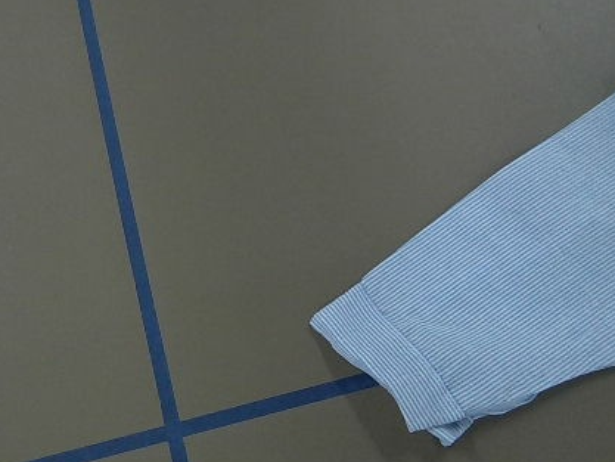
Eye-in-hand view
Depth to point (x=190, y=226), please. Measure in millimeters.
473
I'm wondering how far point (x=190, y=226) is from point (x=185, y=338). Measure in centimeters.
7.8
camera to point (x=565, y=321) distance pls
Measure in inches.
17.7
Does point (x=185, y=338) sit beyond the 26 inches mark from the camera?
no
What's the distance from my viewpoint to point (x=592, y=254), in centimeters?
46.1
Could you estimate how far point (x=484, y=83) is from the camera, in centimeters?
50.1
